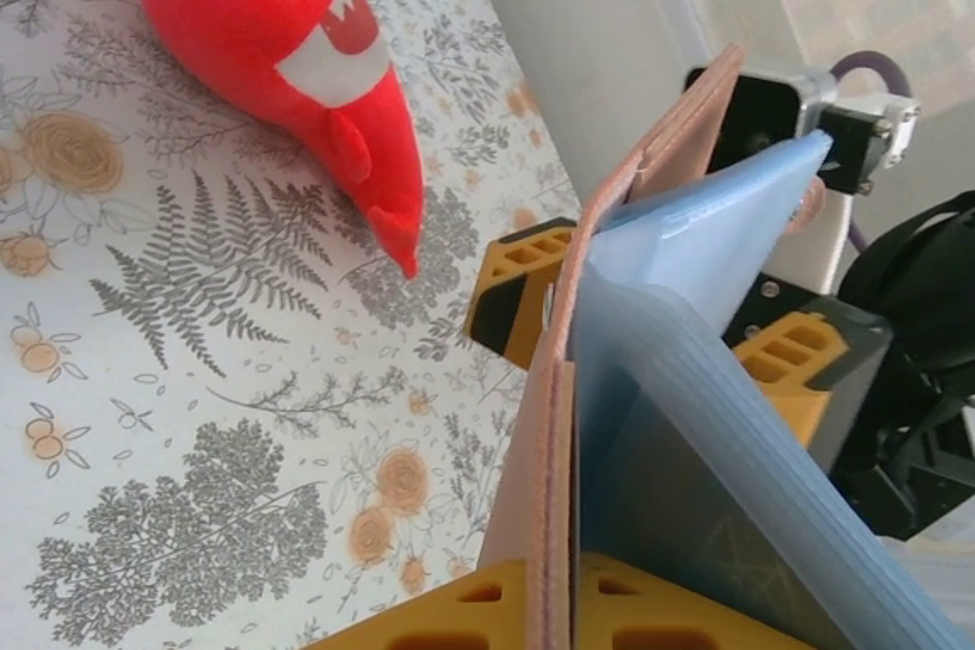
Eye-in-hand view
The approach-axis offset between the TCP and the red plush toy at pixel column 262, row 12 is 27.1 cm.
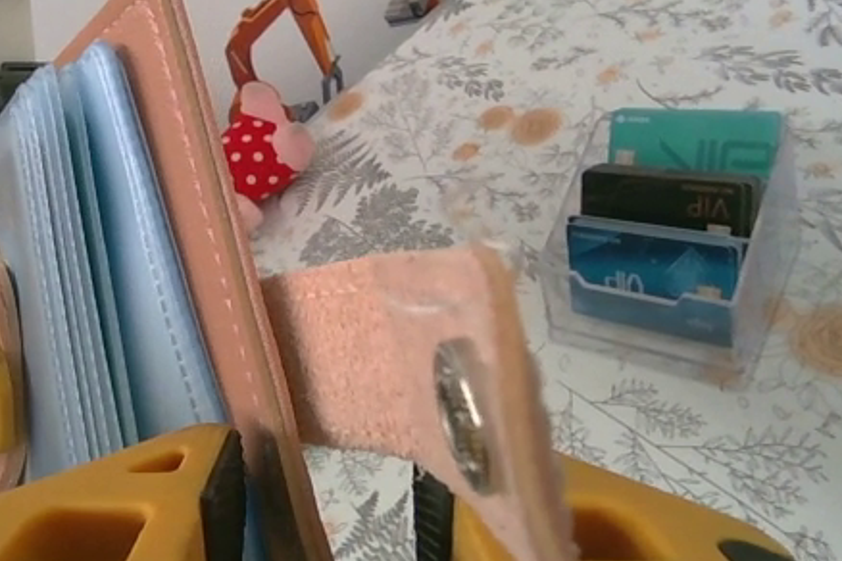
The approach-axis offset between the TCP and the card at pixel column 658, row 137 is 31.3 cm.
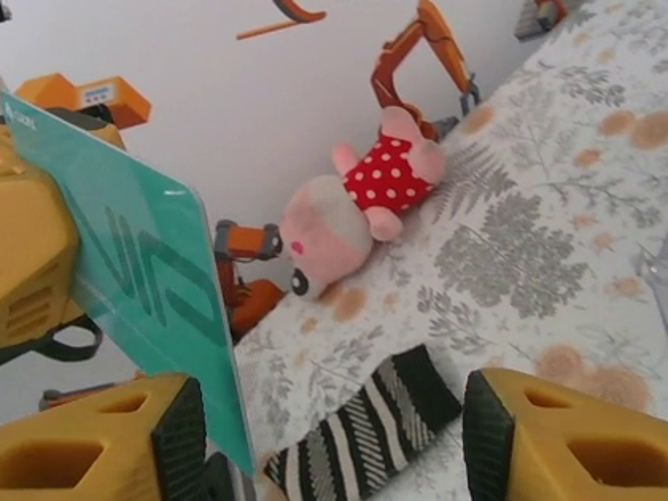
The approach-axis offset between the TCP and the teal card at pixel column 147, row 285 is 2.2 cm.
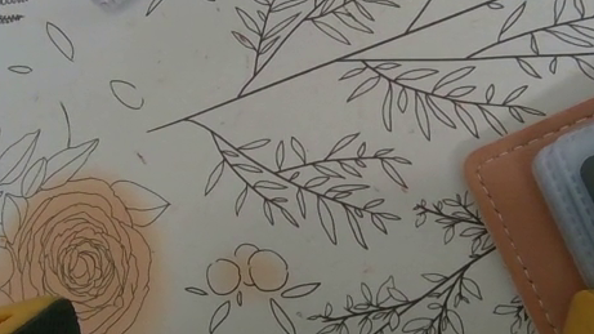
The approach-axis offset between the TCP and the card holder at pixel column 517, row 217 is 1.4 cm.
